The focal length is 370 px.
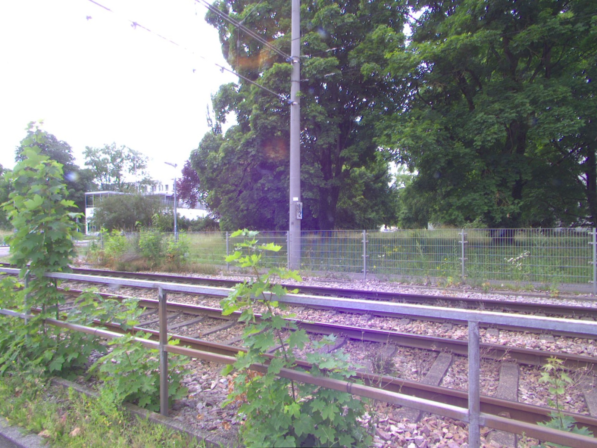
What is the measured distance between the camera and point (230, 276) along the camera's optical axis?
12185mm

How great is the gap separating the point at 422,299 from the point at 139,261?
1094cm

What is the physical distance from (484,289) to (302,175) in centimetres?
821

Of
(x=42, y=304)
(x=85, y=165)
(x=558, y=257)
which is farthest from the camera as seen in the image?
(x=85, y=165)

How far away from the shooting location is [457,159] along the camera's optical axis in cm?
1216

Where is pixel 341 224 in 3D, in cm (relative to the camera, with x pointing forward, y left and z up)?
(3625, -430, -9)

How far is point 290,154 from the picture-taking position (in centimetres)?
1404

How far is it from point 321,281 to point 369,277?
4.49 ft

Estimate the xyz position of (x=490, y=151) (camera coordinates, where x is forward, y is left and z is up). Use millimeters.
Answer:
(13907, -7250, 2631)

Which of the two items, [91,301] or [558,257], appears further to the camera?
[558,257]

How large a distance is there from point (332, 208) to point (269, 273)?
922cm

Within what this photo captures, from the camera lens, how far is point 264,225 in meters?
33.3

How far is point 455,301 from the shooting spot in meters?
7.13

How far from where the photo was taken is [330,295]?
8.60 meters

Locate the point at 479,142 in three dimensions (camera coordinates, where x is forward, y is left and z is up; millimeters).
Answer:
(11506, -5655, 2435)

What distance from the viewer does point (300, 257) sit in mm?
14014

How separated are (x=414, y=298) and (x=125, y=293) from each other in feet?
21.8

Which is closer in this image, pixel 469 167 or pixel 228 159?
pixel 469 167

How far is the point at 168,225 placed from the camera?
115ft

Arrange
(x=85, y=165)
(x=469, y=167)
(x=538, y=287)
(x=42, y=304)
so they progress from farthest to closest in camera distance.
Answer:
(x=85, y=165)
(x=469, y=167)
(x=538, y=287)
(x=42, y=304)

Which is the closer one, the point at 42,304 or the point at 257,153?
the point at 42,304

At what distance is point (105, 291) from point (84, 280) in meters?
6.83

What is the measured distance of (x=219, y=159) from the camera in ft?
51.0
